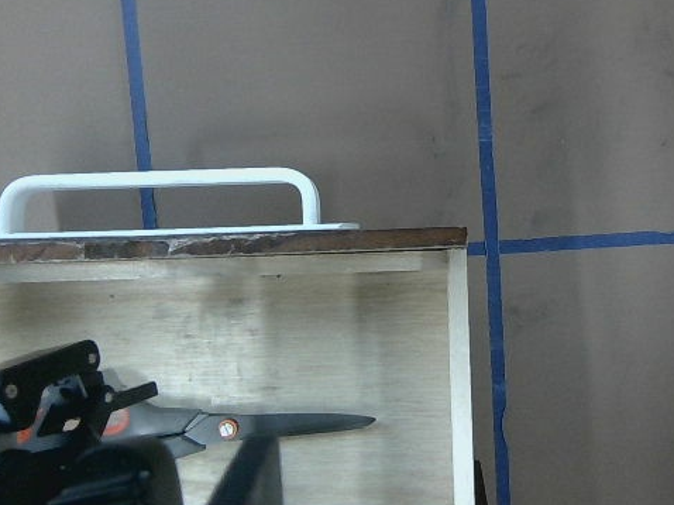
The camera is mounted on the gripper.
shift to point the jaws at the white bar handle - Left by 9.0 in, up by 1.8 in
forward gap from fingertips along the tool axis to the white bar handle - 7.4 in
